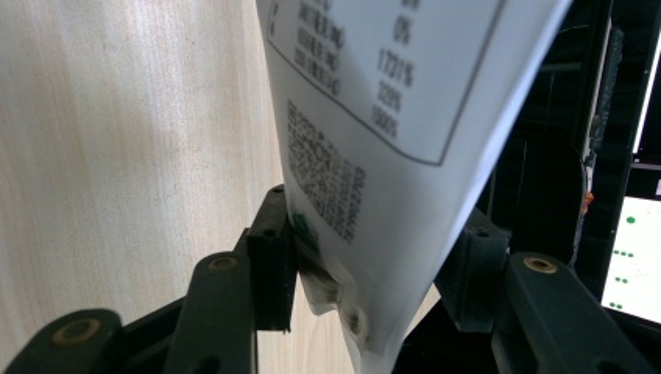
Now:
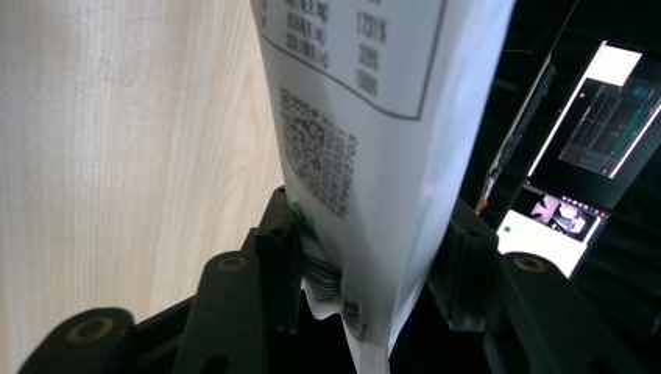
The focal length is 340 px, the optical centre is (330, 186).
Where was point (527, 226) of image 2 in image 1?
[657, 211]
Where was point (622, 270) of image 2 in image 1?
out of view
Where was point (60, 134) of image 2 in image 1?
[148, 209]
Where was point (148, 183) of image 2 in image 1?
[233, 242]
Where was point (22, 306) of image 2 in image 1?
out of view
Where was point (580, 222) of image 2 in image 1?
out of view
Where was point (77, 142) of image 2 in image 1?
[164, 214]
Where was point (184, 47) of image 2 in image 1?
[238, 105]
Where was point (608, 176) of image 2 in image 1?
out of view
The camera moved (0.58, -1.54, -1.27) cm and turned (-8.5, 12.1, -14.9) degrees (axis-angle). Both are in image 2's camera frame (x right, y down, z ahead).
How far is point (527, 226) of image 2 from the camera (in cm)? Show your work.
Match in image 1: (657, 211)
Lens distortion: small
Without the rotation = (657, 211) rotated by (8.5, -12.1, 14.9) degrees = (530, 222)
Parallax in y = 222 - 226 = -4 px, too small to triangulate
Depth by eye ≈ 135.3 cm
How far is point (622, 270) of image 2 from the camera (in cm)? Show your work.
Match in image 1: out of view, so can't triangulate
Depth by eye ≈ 130.9 cm
